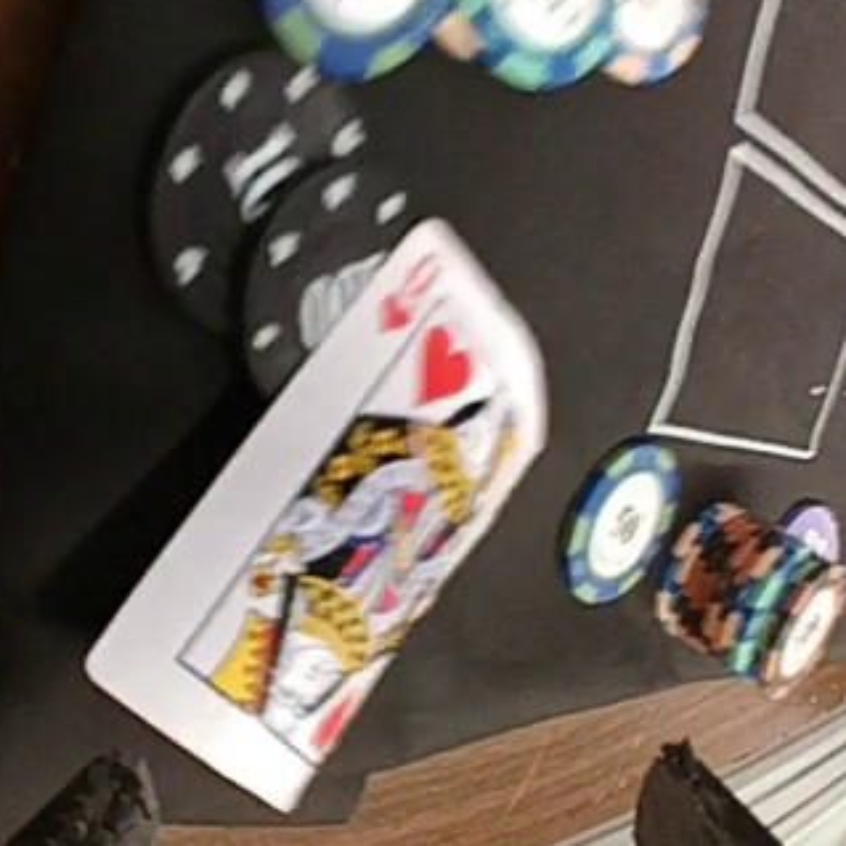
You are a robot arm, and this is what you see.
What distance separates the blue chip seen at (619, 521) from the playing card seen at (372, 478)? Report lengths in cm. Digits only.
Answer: 8.5
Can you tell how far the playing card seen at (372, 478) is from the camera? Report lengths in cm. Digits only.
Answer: 13.5
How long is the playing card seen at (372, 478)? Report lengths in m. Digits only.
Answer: 0.087
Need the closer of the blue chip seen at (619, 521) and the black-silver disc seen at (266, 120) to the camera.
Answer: black-silver disc
